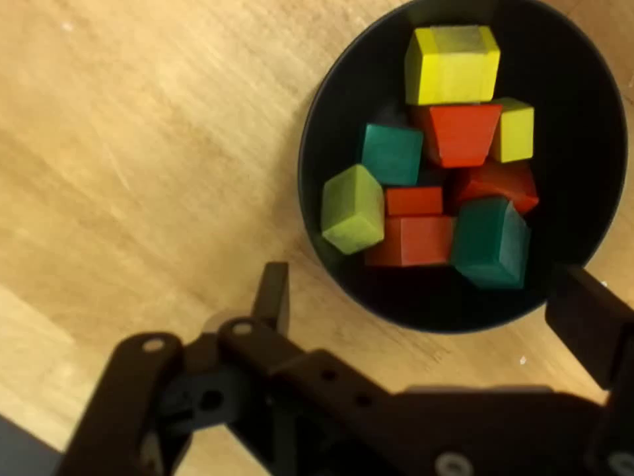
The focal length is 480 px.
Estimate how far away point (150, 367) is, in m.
0.098
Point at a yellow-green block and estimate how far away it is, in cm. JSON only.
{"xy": [512, 147], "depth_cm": 27.0}
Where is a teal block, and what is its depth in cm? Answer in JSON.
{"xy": [391, 147], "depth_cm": 27.3}
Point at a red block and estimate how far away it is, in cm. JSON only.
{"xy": [459, 126], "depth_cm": 25.9}
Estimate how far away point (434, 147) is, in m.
0.266
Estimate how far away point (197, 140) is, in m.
0.288
